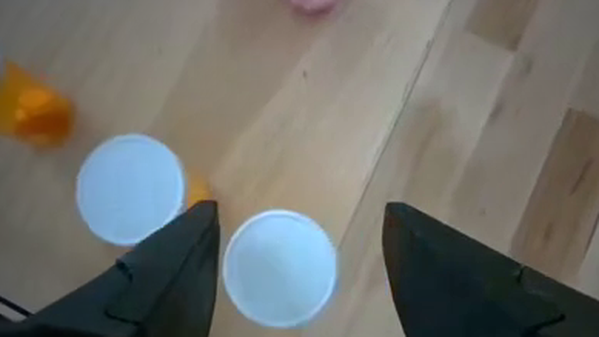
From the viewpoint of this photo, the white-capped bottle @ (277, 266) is 0.114 metres away.
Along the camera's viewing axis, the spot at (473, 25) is 0.341 metres out.
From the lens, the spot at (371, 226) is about 0.325 metres away.
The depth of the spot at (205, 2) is 0.186 metres.
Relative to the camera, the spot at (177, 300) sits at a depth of 0.070 metres.
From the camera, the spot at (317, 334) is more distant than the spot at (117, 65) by 0.135 metres.
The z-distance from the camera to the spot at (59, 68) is 0.182 metres.
